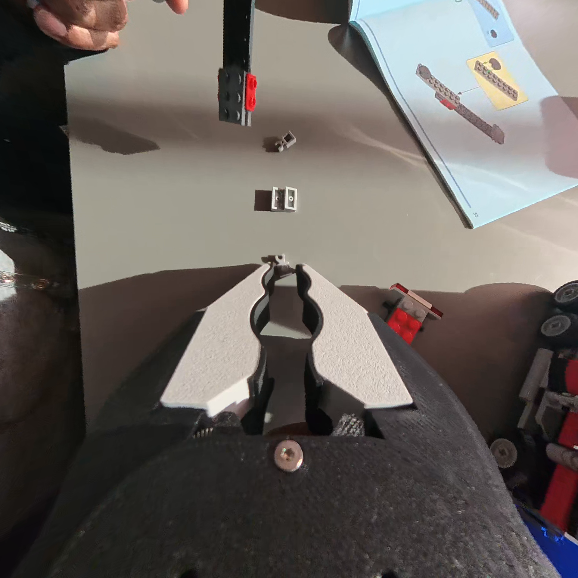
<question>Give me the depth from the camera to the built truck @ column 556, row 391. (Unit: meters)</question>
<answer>Around 0.124 meters</answer>
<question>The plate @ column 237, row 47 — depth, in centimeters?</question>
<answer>Around 12.7 centimeters</answer>
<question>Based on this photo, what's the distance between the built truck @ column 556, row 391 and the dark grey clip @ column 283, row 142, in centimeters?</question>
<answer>Around 21.5 centimeters</answer>
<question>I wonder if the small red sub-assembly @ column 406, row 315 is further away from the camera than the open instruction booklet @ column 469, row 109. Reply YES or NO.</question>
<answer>NO</answer>
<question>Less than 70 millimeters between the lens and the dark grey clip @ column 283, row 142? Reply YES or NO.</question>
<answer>NO</answer>
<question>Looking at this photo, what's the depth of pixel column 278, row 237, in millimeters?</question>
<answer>Around 160 millimeters</answer>
